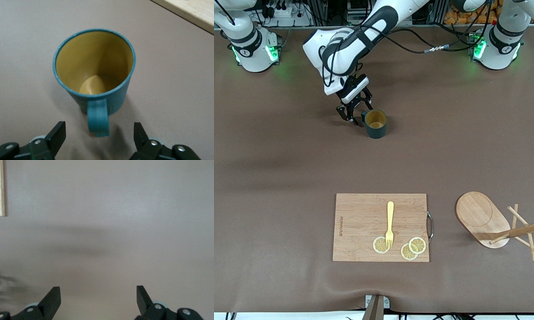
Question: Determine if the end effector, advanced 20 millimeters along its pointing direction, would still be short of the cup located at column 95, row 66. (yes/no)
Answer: yes

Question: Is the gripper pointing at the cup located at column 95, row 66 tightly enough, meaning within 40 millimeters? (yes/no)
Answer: no

